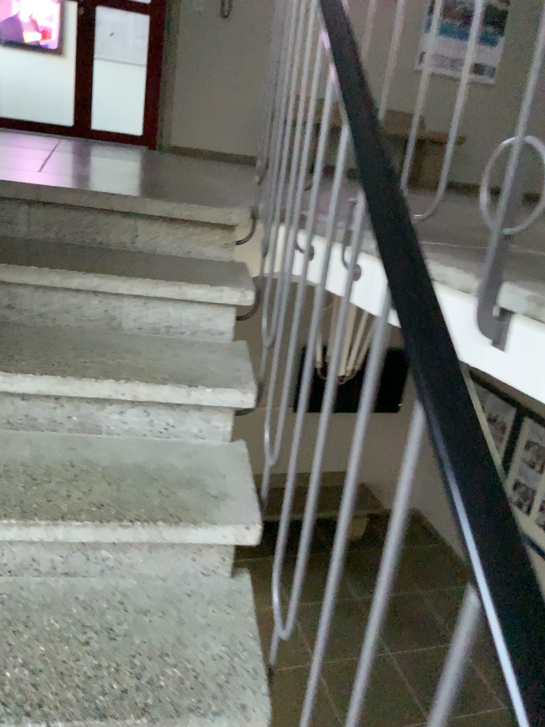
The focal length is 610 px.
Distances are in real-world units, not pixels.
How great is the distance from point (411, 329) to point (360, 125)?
453 mm

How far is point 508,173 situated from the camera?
116cm

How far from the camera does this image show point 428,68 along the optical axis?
139cm

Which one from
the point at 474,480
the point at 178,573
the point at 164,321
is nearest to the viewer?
the point at 474,480

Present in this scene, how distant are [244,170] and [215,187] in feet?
1.13

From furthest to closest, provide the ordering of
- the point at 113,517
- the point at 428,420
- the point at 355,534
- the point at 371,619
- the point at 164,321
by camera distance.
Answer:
the point at 164,321, the point at 113,517, the point at 355,534, the point at 371,619, the point at 428,420

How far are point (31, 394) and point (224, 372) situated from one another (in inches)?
17.7

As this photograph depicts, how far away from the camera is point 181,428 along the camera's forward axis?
4.78 ft

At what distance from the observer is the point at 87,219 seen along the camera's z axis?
1847 millimetres

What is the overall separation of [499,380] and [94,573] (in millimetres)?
913

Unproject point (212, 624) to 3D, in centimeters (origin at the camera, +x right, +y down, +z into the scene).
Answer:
(-11, 51, 116)

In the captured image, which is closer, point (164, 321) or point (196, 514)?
point (196, 514)

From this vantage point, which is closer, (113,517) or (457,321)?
(113,517)

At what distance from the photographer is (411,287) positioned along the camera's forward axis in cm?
58

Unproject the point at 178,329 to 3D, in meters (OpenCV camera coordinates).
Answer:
(-0.25, -0.07, 1.65)

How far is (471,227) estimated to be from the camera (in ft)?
7.36

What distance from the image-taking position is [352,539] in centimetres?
76

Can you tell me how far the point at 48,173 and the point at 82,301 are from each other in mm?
1180

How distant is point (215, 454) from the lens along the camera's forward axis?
1.43m

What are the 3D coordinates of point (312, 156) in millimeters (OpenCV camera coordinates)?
(75, -366, 1113)

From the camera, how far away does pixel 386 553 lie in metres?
0.63

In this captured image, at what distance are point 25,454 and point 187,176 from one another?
1388mm

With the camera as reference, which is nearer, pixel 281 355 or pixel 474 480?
pixel 474 480
